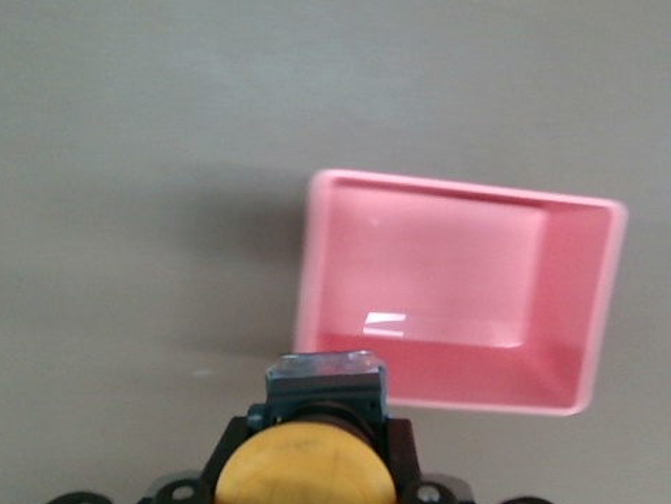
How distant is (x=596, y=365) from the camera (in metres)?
0.341

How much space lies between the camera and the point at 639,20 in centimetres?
30.2

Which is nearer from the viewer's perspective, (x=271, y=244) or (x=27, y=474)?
(x=271, y=244)

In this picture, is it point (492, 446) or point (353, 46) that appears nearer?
point (353, 46)

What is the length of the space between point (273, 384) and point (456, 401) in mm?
142

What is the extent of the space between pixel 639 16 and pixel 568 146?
8.2 centimetres

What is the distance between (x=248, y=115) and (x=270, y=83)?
0.021 metres

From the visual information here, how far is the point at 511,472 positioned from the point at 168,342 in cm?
23.3

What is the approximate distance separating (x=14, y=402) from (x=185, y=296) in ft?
0.395

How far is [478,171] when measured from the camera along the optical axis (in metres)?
0.314

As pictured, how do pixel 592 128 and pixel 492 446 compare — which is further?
pixel 492 446

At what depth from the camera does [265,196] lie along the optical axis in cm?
31.3

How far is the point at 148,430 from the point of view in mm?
337

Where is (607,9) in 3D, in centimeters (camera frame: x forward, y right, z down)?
(30.0, 15.3, -13.7)

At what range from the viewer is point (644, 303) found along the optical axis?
0.334 meters

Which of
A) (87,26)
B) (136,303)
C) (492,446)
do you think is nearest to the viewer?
(87,26)

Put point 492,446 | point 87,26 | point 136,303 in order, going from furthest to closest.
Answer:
point 492,446 → point 136,303 → point 87,26

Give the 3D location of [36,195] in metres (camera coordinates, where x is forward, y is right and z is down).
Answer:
(0.308, -0.165, -0.031)

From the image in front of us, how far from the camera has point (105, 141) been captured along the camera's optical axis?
304 millimetres

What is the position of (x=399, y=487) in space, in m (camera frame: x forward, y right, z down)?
(0.122, 0.014, 0.053)

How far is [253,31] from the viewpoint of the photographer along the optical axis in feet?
0.971

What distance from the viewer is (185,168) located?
12.14 inches

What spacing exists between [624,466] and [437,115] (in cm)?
26.3
